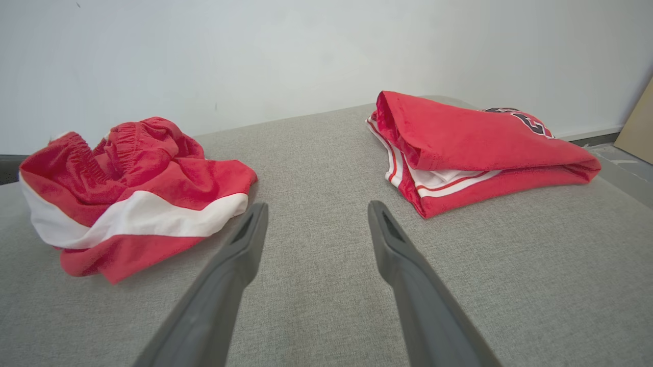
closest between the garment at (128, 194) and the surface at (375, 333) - the surface at (375, 333)
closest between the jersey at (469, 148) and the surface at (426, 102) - the jersey at (469, 148)
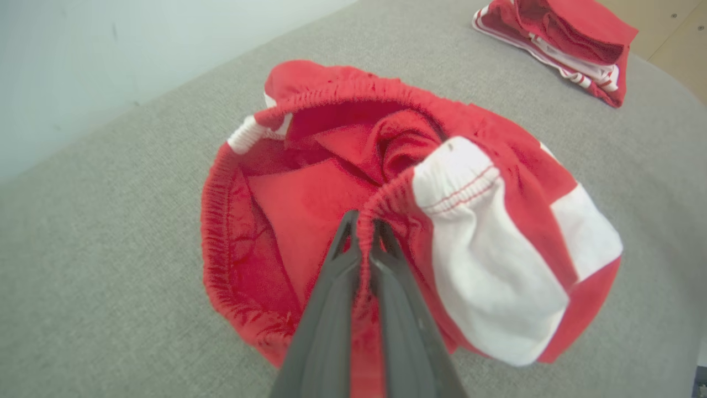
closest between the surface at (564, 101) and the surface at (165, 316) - the surface at (165, 316)
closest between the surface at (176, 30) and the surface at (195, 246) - the surface at (195, 246)
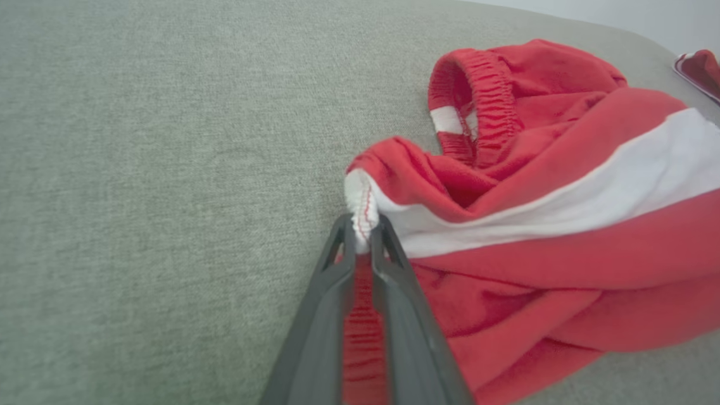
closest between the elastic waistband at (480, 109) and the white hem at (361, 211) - the white hem
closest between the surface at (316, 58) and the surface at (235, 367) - the surface at (235, 367)
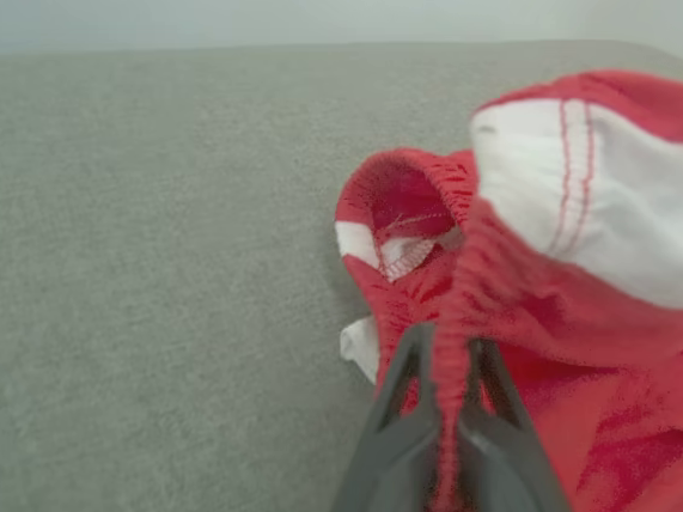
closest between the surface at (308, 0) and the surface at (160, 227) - the surface at (160, 227)
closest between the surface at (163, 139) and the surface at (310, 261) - the surface at (310, 261)
